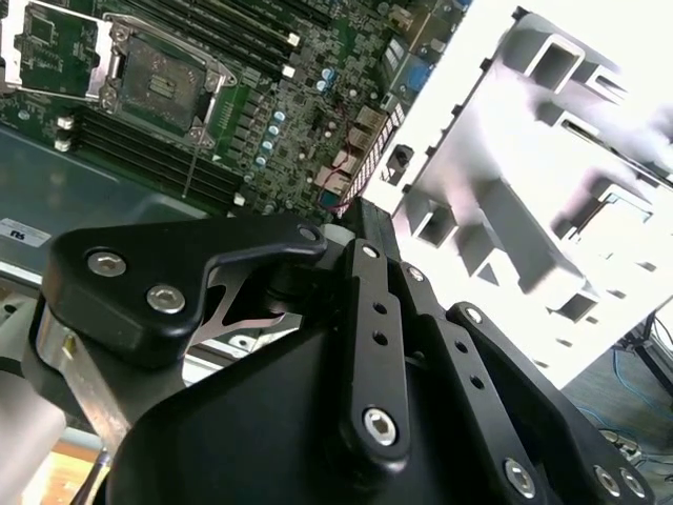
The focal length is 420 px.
(1) If you stretched a string from point (69, 219) straight to point (73, 300), how long would it be?
a. 0.589m b. 0.129m c. 0.276m
Solution: c
(2) In this photo, does point (61, 44) lie less than 0.69m from the point the shot was taken from?
a. Yes b. No
Solution: a
(3) Need to know how much deeper point (370, 211) is than point (73, 300).
a. 0.150m b. 0.265m c. 0.085m d. 0.468m
Solution: c
